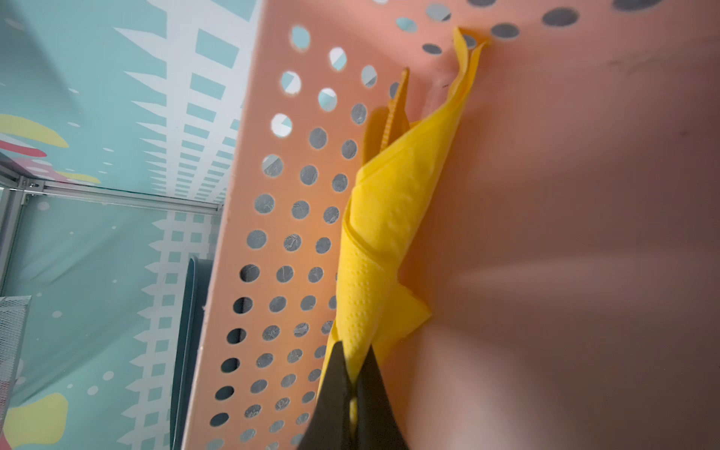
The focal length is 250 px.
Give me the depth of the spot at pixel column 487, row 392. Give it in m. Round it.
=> 0.09 m
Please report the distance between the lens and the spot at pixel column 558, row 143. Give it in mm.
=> 80 mm
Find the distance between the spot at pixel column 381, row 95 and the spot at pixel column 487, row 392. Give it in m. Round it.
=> 0.12 m
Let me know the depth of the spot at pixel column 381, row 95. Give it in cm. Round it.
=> 12 cm
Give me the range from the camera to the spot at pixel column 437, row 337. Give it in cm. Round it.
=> 11 cm
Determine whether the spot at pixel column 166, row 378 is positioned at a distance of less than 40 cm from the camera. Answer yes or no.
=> No
